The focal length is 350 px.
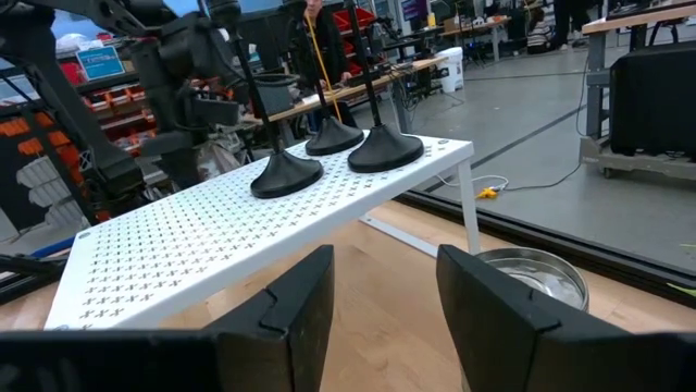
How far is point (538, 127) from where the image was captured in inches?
122.00

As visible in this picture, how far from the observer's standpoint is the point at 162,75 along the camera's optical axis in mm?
449

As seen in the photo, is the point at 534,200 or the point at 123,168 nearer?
the point at 123,168

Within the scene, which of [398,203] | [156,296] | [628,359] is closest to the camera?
[628,359]

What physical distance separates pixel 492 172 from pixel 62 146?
2.853 meters

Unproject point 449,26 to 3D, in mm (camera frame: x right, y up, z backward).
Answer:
(1486, 2548, -5236)

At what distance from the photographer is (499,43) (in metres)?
6.076

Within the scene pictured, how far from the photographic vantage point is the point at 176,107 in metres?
0.464

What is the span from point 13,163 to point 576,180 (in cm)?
348.7

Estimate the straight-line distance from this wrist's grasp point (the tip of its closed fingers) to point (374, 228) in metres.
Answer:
0.381

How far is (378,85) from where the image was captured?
8.874 feet

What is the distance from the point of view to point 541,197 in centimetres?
205.0

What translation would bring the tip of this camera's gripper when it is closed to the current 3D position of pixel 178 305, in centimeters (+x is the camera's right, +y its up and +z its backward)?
(-10.8, -4.3, -8.9)

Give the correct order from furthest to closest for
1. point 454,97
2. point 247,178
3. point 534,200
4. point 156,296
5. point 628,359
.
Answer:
point 454,97
point 534,200
point 247,178
point 156,296
point 628,359

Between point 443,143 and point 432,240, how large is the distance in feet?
0.498

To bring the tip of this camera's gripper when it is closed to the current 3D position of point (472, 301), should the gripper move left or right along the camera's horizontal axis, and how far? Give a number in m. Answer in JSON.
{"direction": "right", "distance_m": 0.017}

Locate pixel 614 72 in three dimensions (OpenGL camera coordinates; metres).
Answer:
(1.408, 0.662, -1.852)

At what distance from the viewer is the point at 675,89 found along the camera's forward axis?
170.8 centimetres

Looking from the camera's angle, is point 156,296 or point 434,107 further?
point 434,107

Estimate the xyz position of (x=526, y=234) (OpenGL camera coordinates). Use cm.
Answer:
(18.3, -3.9, -36.4)

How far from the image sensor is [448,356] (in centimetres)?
27.3

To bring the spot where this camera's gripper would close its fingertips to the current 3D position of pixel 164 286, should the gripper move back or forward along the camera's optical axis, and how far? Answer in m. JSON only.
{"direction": "forward", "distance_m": 0.097}

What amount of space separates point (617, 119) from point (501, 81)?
3481 mm

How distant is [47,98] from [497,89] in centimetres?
492.9

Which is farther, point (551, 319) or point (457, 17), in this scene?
point (457, 17)

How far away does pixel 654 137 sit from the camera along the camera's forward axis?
186.3 cm

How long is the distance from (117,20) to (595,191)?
2283mm
